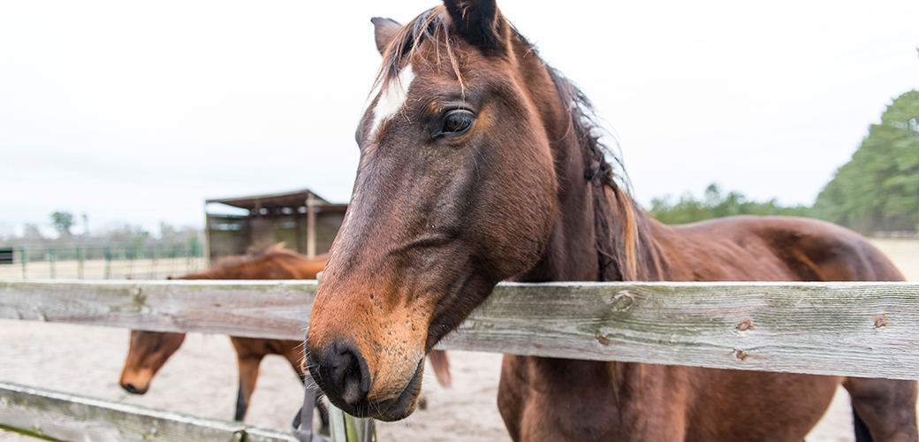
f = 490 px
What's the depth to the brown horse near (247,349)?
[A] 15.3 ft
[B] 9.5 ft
B
